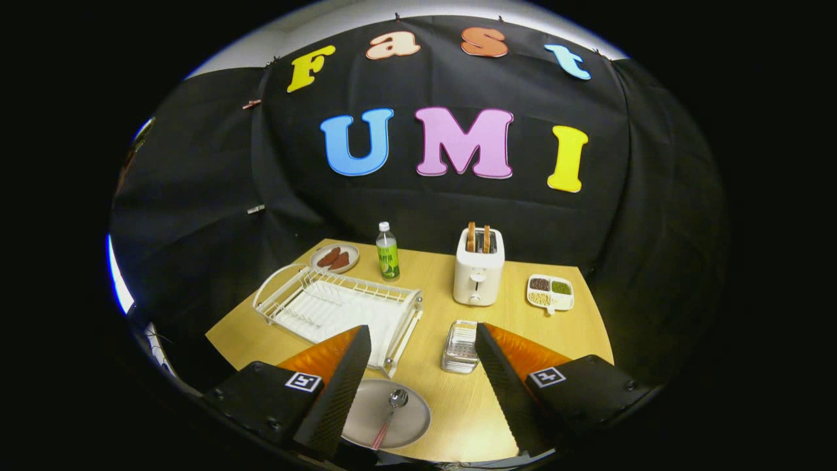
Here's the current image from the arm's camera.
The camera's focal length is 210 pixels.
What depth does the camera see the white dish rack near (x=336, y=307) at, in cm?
Approximately 53.4 cm.
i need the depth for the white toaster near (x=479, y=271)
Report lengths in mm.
Approximately 484 mm.
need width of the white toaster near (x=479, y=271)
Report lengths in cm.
Approximately 11.7 cm.
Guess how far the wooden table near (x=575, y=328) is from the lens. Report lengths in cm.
Approximately 41.2 cm.
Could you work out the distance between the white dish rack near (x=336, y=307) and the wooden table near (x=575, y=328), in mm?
Approximately 650 mm.
